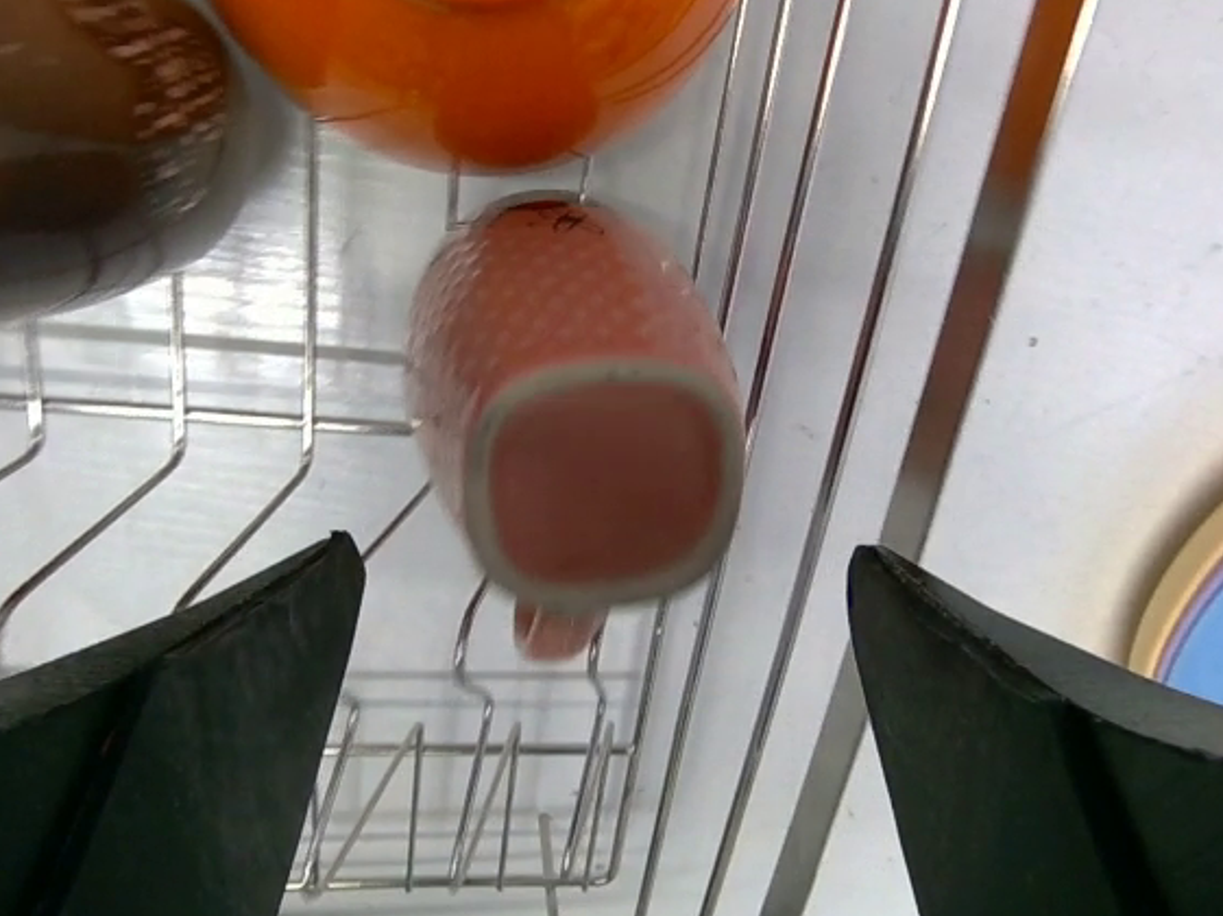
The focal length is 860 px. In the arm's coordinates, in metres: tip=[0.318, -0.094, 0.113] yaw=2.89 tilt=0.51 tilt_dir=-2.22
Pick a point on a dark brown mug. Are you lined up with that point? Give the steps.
Dark brown mug: at (107, 129)
Spot straight below the gripper: (601, 558)
Gap right in the image ≈ -0.070 m
Gap up in the image ≈ 0.070 m
Image right, in the arm's axes = (cos(yaw), sin(yaw)) = (cos(2.89), sin(2.89)) = (-0.969, 0.249)
Image up, in the arm's axes = (-sin(yaw), cos(yaw)) = (-0.249, -0.969)
Move = gap right × image right + gap up × image up = -0.070 × (-0.969, 0.249) + 0.070 × (-0.249, -0.969) = (0.050, -0.085) m
Goal = tip + move = (0.318, -0.094) + (0.050, -0.085) = (0.368, -0.179) m
Distance to move = √(0.050² + (-0.085)²) = 0.099 m
Lined up (within 0.02 m)? 0.099 ≥ 0.02, so no
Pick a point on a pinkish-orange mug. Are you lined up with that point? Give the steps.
Pinkish-orange mug: at (567, 365)
Spot straight below the gripper: (601, 558)
Gap right in the image ≈ -0.006 m
Gap up in the image ≈ 0.039 m
Image right, in the arm's axes = (cos(yaw), sin(yaw)) = (cos(2.89), sin(2.89)) = (-0.969, 0.249)
Image up, in the arm's axes = (-sin(yaw), cos(yaw)) = (-0.249, -0.969)
Move = gap right × image right + gap up × image up = -0.006 × (-0.969, 0.249) + 0.039 × (-0.249, -0.969) = (-0.004, -0.039) m
Goal = tip + move = (0.318, -0.094) + (-0.004, -0.039) = (0.314, -0.133) m
Distance to move = √((-0.004)² + (-0.039)²) = 0.039 m
Lined up (within 0.02 m)? 0.039 ≥ 0.02, so no
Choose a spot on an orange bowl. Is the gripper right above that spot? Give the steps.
Orange bowl: at (495, 49)
Spot straight below the gripper: (601, 558)
Gap right in the image ≈ -0.012 m
Gap up in the image ≈ 0.082 m
Image right, in the arm's axes = (cos(yaw), sin(yaw)) = (cos(2.89), sin(2.89)) = (-0.969, 0.249)
Image up, in the arm's axes = (-sin(yaw), cos(yaw)) = (-0.249, -0.969)
Move = gap right × image right + gap up × image up = -0.012 × (-0.969, 0.249) + 0.082 × (-0.249, -0.969) = (-0.009, -0.082) m
Goal = tip + move = (0.318, -0.094) + (-0.009, -0.082) = (0.309, -0.176) m
Distance to move = √((-0.009)² + (-0.082)²) = 0.082 m
Lined up (within 0.02 m)? 0.082 ≥ 0.02, so no
